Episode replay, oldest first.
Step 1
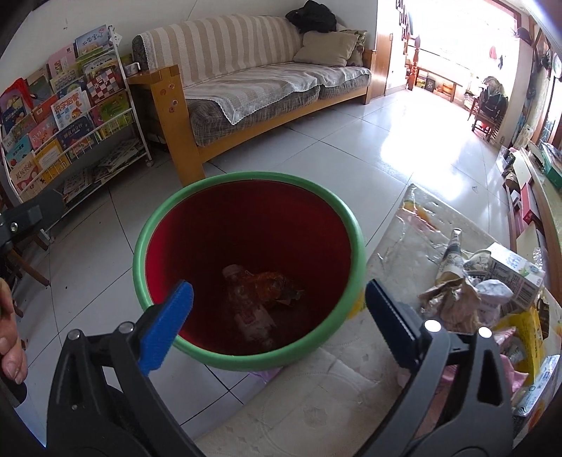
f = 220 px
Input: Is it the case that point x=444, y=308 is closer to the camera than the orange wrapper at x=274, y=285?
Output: Yes
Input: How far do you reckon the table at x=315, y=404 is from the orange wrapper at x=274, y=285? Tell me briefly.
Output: Around 9.5 inches, point to point.
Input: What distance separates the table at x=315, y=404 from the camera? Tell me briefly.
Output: Estimated at 5.3 inches.
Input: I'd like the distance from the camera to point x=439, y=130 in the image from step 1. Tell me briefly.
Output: That's 62.4 inches.
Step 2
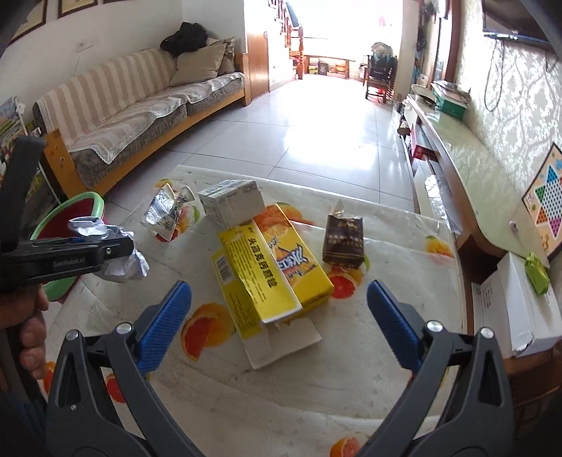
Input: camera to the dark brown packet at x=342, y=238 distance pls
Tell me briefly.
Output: The dark brown packet at x=342, y=238 sits about 9.7 inches away.
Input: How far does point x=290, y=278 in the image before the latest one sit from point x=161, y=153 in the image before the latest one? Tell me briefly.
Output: Straight line: 51.8 inches.
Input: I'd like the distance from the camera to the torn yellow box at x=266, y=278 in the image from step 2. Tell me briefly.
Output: Around 7.5 inches.
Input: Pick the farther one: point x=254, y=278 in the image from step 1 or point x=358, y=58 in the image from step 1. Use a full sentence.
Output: Point x=358, y=58 in the image from step 1 is the more distant one.
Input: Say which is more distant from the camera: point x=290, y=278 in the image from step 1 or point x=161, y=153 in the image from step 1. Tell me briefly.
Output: Point x=161, y=153 in the image from step 1.
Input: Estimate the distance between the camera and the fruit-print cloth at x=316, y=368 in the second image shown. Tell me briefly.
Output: Looks like 6.7 inches.
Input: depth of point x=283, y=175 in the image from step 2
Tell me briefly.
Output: It's 45.0 inches away.
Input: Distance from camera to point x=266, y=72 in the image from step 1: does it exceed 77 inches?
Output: No
